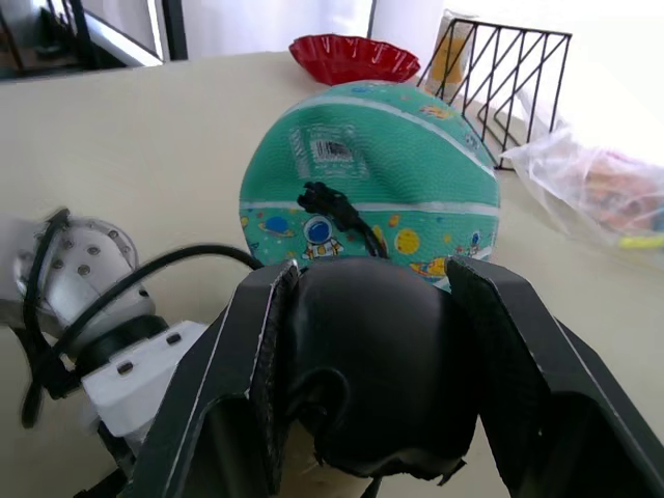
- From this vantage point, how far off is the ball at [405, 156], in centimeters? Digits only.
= 21.1
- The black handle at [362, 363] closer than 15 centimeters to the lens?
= yes
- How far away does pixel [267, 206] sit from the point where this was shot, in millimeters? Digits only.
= 273
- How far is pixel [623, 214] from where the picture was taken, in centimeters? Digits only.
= 45.0
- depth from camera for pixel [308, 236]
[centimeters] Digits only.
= 26.3
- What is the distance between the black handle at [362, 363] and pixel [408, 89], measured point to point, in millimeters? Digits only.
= 209
